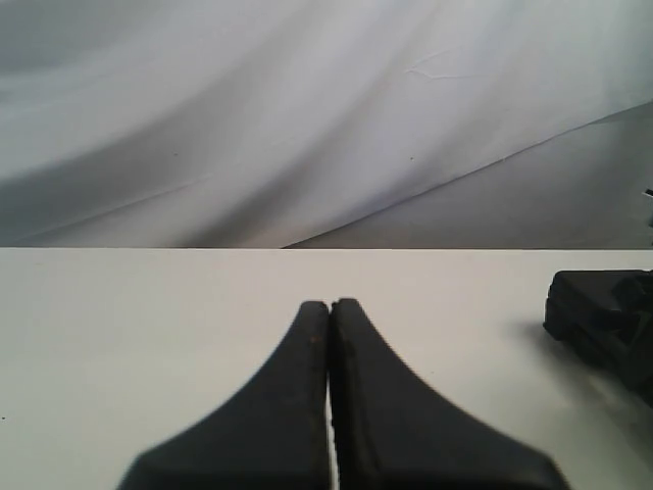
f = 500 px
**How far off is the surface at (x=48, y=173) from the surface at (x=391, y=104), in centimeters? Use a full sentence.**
From the surface at (x=391, y=104) to the surface at (x=48, y=173) it is 62.9 centimeters.

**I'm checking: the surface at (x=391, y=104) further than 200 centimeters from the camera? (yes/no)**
no

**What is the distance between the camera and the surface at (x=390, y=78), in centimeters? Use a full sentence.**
Seen from the camera, the surface at (x=390, y=78) lies at a depth of 88.8 centimeters.

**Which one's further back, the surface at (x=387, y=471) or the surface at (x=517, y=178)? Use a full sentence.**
Looking at the surface at (x=387, y=471) and the surface at (x=517, y=178), the one further back is the surface at (x=517, y=178).

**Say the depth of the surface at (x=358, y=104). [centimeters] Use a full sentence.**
In camera coordinates, the surface at (x=358, y=104) has a depth of 89.9 centimeters.

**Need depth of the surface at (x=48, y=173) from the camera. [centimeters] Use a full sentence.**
From the lens, the surface at (x=48, y=173) is about 91.3 centimeters away.

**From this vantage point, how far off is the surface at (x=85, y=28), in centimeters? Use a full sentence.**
Along the camera's viewing axis, the surface at (x=85, y=28) is 86.5 centimeters out.

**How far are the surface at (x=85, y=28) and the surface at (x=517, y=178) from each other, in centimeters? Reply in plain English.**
Straight-line distance, the surface at (x=85, y=28) to the surface at (x=517, y=178): 82.0 centimeters.

